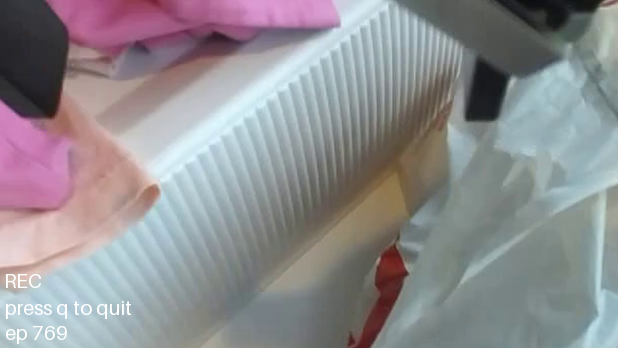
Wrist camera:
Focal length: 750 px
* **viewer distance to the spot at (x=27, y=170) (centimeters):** 27
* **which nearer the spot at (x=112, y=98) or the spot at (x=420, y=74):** spot at (x=112, y=98)
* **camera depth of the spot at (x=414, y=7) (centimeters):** 10
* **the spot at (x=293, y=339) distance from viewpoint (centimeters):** 43
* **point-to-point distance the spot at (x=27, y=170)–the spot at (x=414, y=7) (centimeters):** 20
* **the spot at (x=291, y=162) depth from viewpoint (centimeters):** 36
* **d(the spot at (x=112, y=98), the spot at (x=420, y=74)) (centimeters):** 17
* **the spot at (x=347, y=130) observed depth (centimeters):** 39
